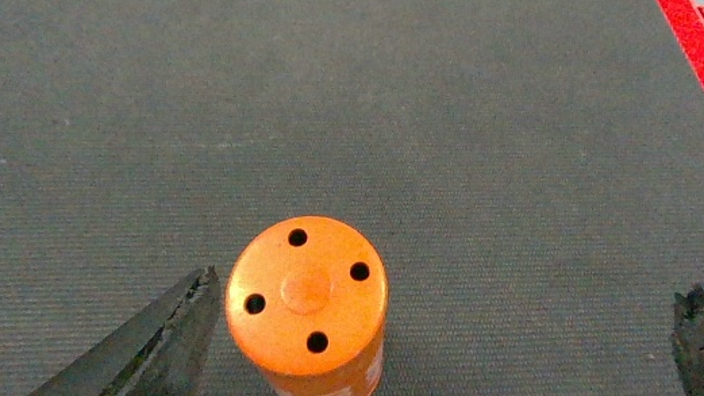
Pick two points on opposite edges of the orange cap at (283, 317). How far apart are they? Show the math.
Real size ~ 4.0 cm
Opposite edges: (227, 317), (384, 317)
Size in the image = 384 - 227 = 157 px
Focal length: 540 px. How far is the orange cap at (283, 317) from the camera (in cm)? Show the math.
Distance = focal length * real size / size in the image = 540 * 4.0 / 157 = 13.8 cm
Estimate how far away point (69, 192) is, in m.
0.248
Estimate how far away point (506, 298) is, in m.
0.223
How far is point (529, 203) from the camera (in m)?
0.252
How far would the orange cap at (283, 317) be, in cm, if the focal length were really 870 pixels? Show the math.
Distance = focal length * real size / size in the image = 870 * 4.0 / 157 = 22.2 cm
